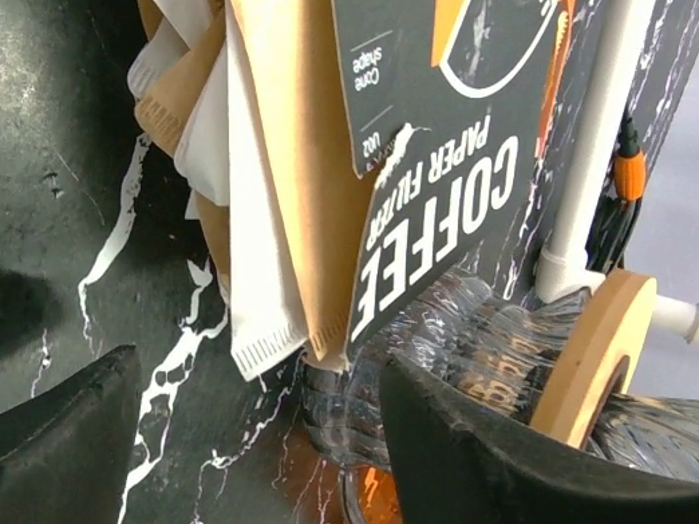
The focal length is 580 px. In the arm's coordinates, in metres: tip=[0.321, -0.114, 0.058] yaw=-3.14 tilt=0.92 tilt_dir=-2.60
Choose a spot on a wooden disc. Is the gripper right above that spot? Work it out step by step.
Wooden disc: at (595, 367)
Going straight down, the gripper lands at: (236, 348)
Error right in the picture ≈ 0.080 m
Error up in the picture ≈ -0.014 m
Picture right, in the arm's axes = (cos(yaw), sin(yaw)) = (cos(-3.14), sin(-3.14)) = (-1.000, -0.002)
Picture up, in the arm's axes = (-sin(yaw), cos(yaw)) = (0.002, -1.000)
Move = error right × picture right + error up × picture up = 0.080 × (-1.000, -0.002) + (-0.014) × (0.002, -1.000) = (-0.080, 0.014) m
Goal = tip + move = (0.321, -0.114) + (-0.080, 0.014) = (0.241, -0.100) m
Distance to move = √((-0.080)² + 0.014²) = 0.081 m
Lined up (within 0.02 m)? 0.081 ≥ 0.02, so no
